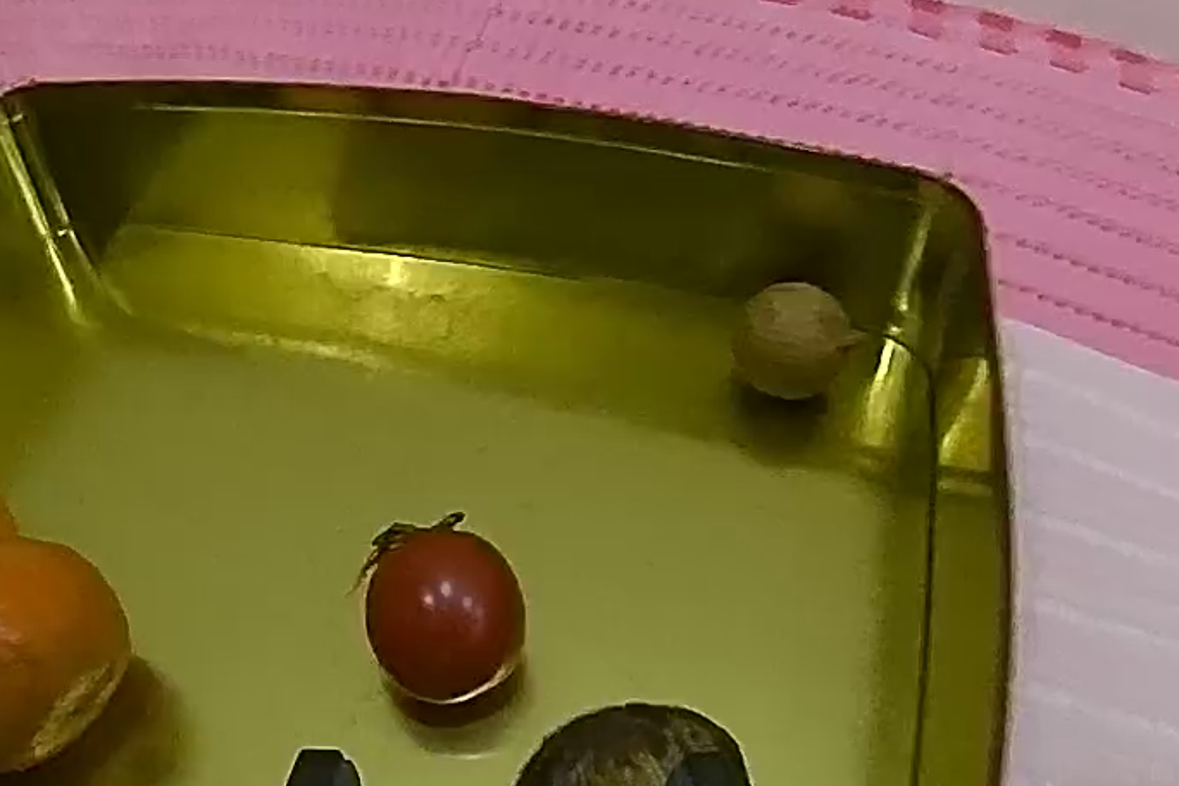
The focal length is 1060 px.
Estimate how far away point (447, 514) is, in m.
0.214
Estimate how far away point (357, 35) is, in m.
0.323
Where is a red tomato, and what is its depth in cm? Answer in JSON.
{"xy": [443, 604], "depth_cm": 17.4}
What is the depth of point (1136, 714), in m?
0.179
